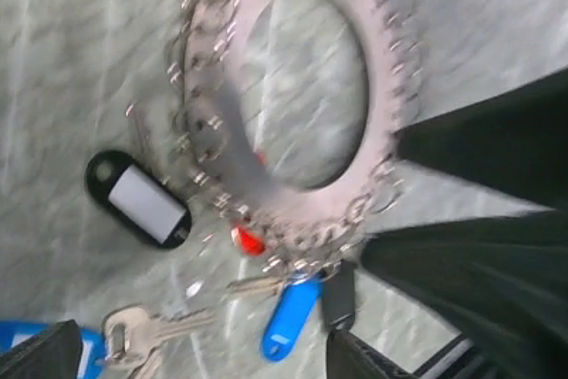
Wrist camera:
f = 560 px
Suppose something hits the blue key at column 298, row 301 on the side next to the black-tagged key at column 121, row 185. Does the blue key at column 298, row 301 move left or right in the image? right
Suppose the black-tagged key at column 121, row 185 and the blue key at column 298, row 301 swapped positions. From the camera's view, which side of the black-tagged key at column 121, row 185 would the blue key at column 298, row 301 sit on, left or right? left
If the picture were flipped upside down, would the blue key at column 298, row 301 be above the black-tagged key at column 121, row 185? yes
Reading the image line by line, starting at the top like a page of text, which of the black-tagged key at column 121, row 185 or the blue key at column 298, row 301 comes earlier? the black-tagged key
With view-space z negative in front of the camera, would the blue key at column 298, row 301 or the blue-tagged key at column 2, row 337 have a z of greater magnitude? Answer the blue key at column 298, row 301 or the blue-tagged key at column 2, row 337. the blue key
